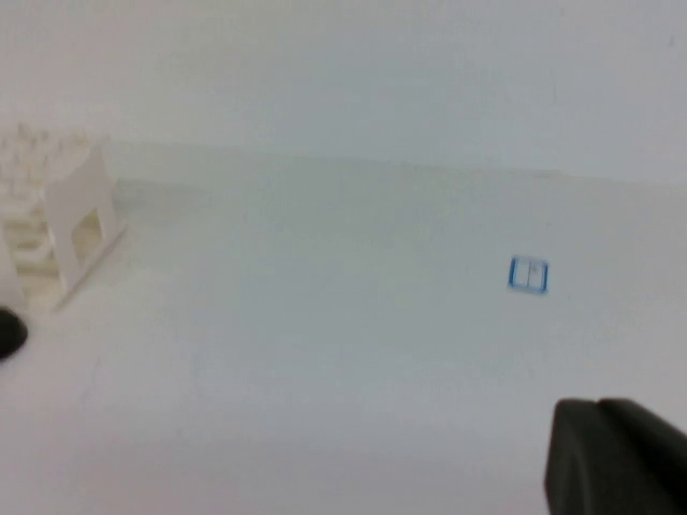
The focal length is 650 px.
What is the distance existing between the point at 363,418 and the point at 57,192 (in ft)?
0.782

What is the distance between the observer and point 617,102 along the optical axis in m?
0.562

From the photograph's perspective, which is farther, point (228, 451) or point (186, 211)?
point (186, 211)

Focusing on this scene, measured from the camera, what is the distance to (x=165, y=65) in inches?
22.81

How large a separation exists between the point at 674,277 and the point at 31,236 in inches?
17.39

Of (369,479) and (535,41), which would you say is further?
(535,41)

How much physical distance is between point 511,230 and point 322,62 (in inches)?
8.53

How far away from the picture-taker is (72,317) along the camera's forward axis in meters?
0.425

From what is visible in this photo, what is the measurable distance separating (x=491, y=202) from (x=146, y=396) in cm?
32.8

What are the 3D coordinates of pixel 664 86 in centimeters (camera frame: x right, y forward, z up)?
(27.8, 55.0, 15.1)

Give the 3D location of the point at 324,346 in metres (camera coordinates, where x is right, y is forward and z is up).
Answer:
(-0.006, 0.407, -0.051)

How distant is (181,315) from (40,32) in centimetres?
31.8

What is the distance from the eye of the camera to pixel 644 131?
0.575m

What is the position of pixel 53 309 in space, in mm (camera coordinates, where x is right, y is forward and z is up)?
(-185, 430, -29)

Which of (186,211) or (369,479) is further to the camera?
(186,211)

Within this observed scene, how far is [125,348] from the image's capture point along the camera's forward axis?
40.3 centimetres

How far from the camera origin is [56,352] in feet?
1.309

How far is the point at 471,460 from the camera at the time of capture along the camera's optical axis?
0.340 meters

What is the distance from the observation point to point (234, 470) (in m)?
0.332

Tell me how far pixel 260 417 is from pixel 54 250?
0.179 m

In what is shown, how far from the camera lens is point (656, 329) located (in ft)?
1.410
